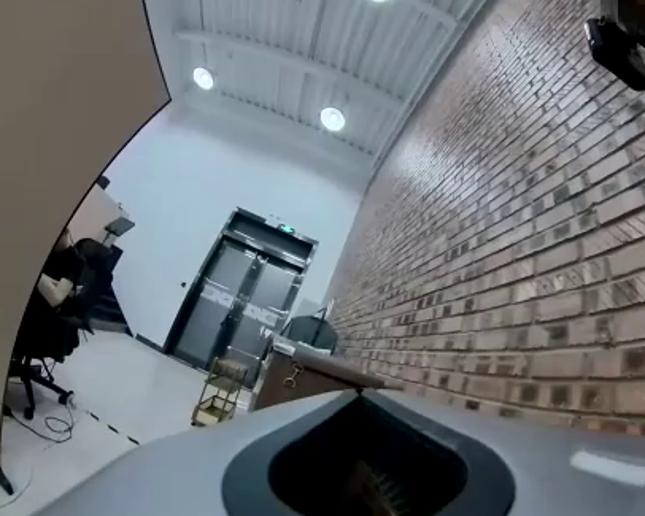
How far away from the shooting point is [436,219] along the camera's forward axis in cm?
117.2

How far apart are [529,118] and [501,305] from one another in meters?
0.749

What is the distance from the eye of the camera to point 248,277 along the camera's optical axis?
4627 millimetres

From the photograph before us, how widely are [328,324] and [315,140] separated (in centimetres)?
502.3

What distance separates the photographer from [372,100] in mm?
4340

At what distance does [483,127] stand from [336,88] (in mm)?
4632

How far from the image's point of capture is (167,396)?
2.701 m

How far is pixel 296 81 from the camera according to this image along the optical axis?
4.707m

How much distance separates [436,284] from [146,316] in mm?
4967

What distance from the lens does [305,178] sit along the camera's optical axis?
5388 mm

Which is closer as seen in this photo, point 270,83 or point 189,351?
point 189,351

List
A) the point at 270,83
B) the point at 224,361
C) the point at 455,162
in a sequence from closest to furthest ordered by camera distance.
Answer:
1. the point at 455,162
2. the point at 224,361
3. the point at 270,83

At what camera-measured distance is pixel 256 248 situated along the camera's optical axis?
4.801 metres

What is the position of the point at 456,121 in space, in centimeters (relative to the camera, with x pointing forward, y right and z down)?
(144.6, 92.9, -100.6)

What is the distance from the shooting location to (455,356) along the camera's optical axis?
0.617 m

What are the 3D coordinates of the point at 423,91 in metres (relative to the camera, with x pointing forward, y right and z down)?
(3.577, 1.685, -2.999)

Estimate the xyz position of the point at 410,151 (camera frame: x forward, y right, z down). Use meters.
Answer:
(2.591, 1.005, -1.272)

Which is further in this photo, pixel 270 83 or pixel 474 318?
pixel 270 83

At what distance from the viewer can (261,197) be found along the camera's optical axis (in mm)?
5076

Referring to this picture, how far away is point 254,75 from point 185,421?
6.607 meters

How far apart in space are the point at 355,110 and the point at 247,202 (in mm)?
3078

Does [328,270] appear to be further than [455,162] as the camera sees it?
Yes

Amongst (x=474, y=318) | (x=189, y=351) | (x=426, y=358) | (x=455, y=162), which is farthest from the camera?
(x=189, y=351)
